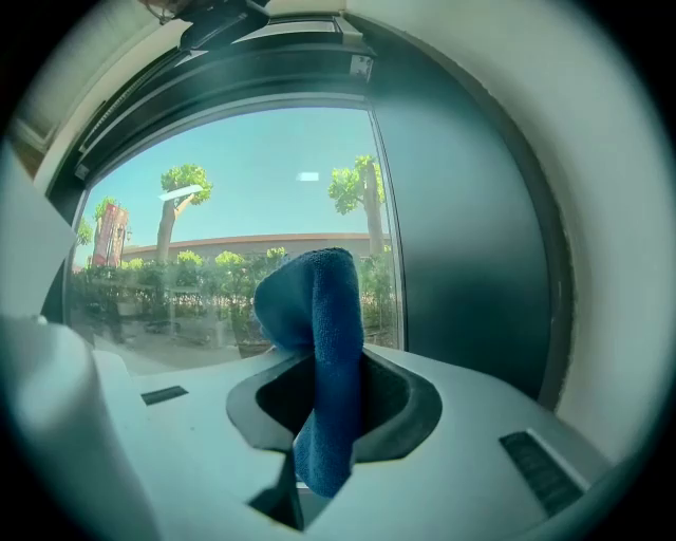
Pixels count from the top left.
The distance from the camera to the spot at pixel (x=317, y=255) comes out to 10 cm.
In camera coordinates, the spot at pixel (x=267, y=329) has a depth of 11 cm.
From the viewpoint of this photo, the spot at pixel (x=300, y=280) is 10 cm away.
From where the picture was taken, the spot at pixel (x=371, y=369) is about 8 cm away.
